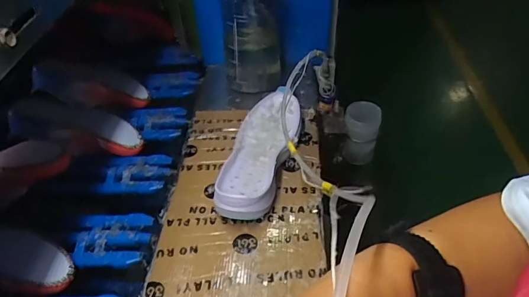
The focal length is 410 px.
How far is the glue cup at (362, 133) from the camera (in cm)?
89.6
